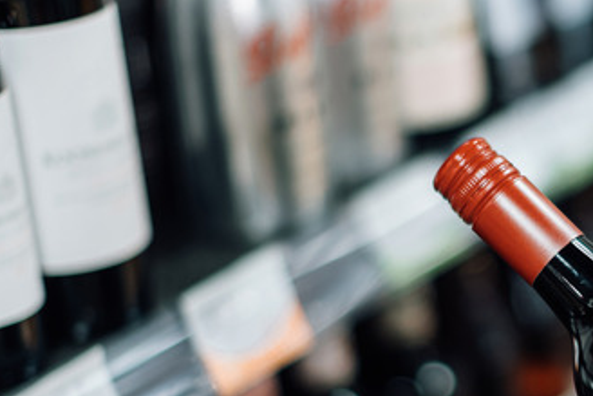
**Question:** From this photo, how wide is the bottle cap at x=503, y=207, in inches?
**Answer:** Around 1.1 inches, I'd say.

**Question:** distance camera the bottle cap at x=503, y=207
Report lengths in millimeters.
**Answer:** Approximately 711 millimeters.

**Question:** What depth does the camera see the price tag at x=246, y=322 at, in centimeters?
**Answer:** It's about 82.9 centimeters away.

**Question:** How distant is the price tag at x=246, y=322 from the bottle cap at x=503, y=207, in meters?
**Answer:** approx 0.169 meters

